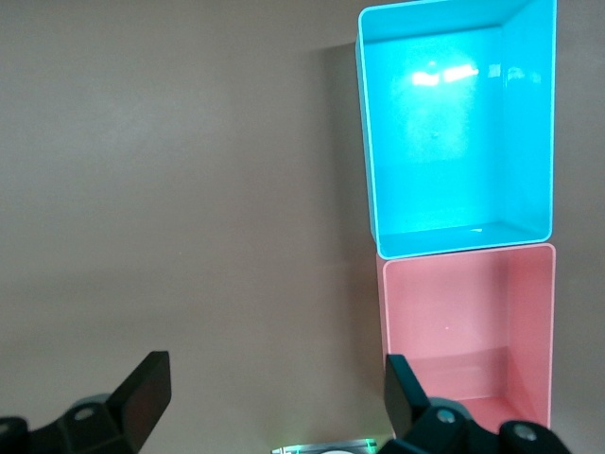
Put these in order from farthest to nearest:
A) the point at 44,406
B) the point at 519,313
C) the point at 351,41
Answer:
the point at 44,406 → the point at 519,313 → the point at 351,41

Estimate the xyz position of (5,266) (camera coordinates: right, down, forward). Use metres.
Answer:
(-0.501, 0.063, 0.606)

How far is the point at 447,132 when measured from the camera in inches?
22.34

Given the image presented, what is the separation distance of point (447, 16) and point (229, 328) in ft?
1.904

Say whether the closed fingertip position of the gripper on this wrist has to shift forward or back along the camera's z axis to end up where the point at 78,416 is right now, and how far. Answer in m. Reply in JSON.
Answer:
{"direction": "back", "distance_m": 0.060}

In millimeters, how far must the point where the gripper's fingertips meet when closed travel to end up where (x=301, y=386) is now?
537

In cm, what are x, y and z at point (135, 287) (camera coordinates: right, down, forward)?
(-28.5, 9.9, 61.4)

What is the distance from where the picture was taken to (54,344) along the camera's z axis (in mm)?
634

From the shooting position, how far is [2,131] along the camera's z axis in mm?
564

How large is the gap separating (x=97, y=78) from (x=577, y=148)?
747 mm

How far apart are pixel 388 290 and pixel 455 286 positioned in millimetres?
112

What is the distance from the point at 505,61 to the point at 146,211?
600mm

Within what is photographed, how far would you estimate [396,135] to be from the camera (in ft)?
1.867

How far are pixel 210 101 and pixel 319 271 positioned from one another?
12.55 inches

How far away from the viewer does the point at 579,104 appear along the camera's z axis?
0.555 metres

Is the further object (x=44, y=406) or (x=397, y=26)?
(x=44, y=406)

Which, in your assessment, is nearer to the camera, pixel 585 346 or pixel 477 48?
pixel 477 48

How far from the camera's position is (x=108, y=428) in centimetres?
10.2

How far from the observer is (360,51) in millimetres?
458

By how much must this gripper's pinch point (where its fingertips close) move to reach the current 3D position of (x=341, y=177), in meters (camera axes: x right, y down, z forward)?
(0.069, -0.141, 0.416)

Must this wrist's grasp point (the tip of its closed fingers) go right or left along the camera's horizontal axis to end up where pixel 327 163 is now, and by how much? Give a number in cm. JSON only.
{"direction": "right", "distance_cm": 4.6}

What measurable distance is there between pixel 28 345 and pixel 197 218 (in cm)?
38.3

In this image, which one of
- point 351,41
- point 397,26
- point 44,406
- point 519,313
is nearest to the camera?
point 397,26

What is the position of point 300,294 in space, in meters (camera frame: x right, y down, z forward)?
(-0.008, 0.111, 0.618)

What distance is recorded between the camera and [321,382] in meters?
0.650

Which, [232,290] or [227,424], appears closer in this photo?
[232,290]

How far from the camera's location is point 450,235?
56.0cm
